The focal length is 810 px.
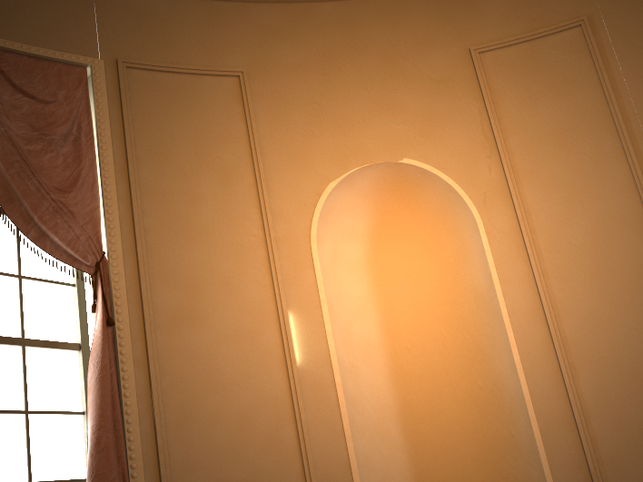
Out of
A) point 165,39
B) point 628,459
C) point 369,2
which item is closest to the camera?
point 628,459

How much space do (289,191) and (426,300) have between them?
1032mm

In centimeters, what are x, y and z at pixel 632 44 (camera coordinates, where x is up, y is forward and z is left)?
(113, 449, -178)

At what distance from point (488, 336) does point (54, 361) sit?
2190 mm

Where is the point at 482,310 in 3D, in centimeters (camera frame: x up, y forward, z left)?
(-39, 438, -89)

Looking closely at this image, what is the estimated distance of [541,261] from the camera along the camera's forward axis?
4.24 m

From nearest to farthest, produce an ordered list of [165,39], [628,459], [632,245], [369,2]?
[628,459], [632,245], [165,39], [369,2]

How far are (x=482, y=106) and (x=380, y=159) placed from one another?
686 mm

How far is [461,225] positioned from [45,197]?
2183 mm

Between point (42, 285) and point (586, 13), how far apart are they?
3.34 meters

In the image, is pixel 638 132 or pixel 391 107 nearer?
pixel 638 132

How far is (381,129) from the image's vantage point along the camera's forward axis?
4.59 m

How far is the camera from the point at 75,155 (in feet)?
13.1

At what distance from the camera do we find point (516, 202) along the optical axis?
172 inches

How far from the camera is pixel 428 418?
441cm

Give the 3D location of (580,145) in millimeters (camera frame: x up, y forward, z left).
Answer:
(535, 4413, -1450)

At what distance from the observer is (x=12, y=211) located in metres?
3.72

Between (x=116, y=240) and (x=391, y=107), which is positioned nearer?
(x=116, y=240)

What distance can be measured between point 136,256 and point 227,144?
2.74 feet

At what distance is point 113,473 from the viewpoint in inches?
132

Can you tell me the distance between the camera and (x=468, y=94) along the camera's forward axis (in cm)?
465

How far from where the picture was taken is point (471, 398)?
14.3 ft

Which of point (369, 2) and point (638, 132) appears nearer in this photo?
point (638, 132)
